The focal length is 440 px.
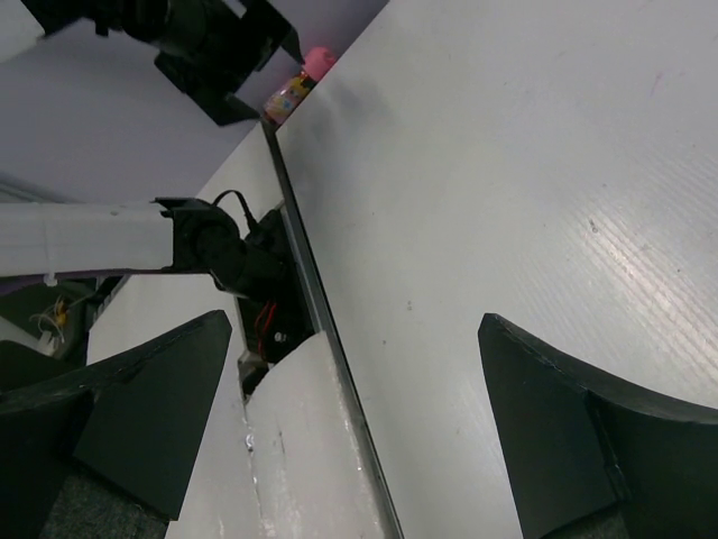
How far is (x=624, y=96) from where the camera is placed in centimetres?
32.2

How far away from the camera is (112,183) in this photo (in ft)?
2.250

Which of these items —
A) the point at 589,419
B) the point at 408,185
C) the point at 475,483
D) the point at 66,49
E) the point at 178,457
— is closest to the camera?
the point at 589,419

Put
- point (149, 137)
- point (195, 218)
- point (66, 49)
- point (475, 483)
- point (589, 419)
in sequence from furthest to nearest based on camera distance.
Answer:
point (149, 137)
point (66, 49)
point (195, 218)
point (475, 483)
point (589, 419)

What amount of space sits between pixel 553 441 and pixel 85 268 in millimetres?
386

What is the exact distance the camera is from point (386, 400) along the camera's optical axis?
37.6 cm

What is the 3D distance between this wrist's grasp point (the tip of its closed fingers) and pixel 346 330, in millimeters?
287

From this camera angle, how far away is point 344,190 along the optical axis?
19.84 inches

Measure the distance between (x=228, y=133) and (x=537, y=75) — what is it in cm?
48.2

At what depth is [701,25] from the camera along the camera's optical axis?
0.990 feet

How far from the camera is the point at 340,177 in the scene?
1.701 ft

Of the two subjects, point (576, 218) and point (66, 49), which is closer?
point (576, 218)

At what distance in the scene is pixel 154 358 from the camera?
0.100 metres

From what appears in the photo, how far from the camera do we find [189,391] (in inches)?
4.68

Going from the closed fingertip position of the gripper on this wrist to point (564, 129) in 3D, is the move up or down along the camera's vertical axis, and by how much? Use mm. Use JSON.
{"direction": "up", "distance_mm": 127}

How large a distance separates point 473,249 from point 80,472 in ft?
1.069

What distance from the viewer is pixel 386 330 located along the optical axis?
39.9 cm

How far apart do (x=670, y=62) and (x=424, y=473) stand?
34.6 cm

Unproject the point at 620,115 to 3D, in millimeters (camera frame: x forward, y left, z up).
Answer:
(319, -185, 111)

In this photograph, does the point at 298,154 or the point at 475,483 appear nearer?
the point at 475,483

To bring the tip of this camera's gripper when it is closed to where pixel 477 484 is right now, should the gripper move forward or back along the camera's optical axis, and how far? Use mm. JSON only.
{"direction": "forward", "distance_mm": 154}

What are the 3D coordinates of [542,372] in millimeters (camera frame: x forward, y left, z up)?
(95, -38, -23)

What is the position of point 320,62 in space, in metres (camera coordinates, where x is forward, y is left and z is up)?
(0.613, 0.068, 0.285)

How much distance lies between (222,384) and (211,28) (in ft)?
1.293

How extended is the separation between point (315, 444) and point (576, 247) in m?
0.277

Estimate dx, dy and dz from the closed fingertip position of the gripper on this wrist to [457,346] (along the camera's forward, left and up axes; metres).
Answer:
(0.198, -0.076, -0.044)

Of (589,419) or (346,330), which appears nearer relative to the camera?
(589,419)
